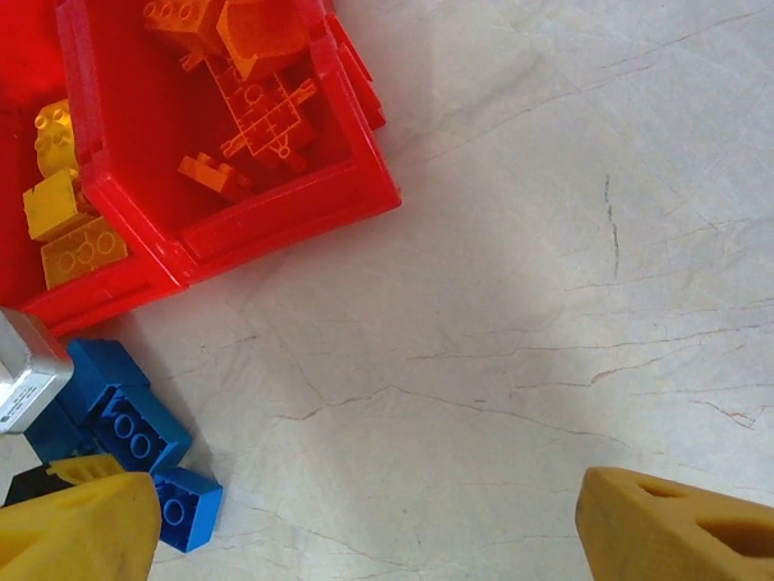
[INFO] the containers @ (276, 224) vertical misalignment, end effector frame: Up by 0.2 inches.
[INFO] the containers @ (276, 224) left/right from fingers: Left by 1.6 inches.
[INFO] fingers to the containers @ (276, 224) forward along the gripper's pointing direction: 6.1 inches.
